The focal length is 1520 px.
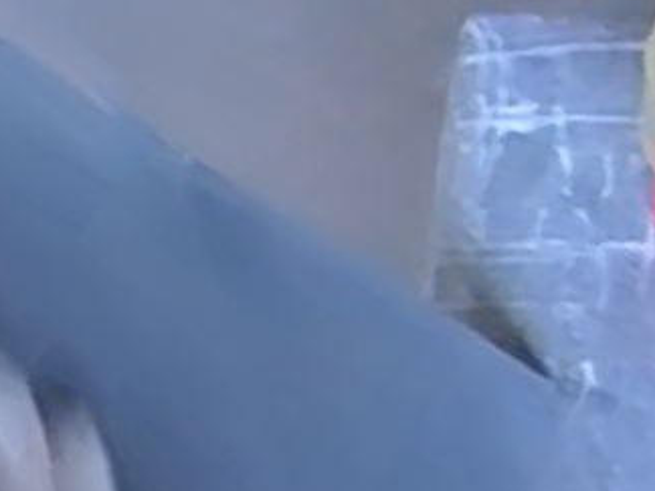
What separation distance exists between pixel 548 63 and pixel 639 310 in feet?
0.410

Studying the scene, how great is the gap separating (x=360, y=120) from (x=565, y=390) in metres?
0.944

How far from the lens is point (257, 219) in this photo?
0.484 meters

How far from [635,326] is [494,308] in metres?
0.059

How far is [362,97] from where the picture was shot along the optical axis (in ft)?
5.009

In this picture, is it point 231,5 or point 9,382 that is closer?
point 9,382

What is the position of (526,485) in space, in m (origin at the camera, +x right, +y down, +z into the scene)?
(0.076, 0.092, 0.576)

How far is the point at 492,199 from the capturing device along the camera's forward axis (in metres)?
0.644

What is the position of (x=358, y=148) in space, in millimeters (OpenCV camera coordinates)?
(32, -97, 1524)

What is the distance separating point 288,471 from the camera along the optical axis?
1.642 ft

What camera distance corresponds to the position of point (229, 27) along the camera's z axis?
1.558 m

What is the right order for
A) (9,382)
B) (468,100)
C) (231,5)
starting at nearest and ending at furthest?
(9,382) → (468,100) → (231,5)

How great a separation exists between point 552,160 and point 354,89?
0.885 meters

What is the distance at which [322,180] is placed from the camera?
1526 millimetres

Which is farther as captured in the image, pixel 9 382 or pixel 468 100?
pixel 468 100

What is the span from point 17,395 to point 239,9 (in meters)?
1.214

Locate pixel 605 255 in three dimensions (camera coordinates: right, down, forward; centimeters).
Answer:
(11.7, 0.4, 63.1)

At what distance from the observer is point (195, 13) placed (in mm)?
1564

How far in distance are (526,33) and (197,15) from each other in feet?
2.997

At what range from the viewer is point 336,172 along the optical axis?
60.01 inches

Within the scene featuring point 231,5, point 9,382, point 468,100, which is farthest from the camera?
point 231,5

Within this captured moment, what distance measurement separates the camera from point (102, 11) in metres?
1.568
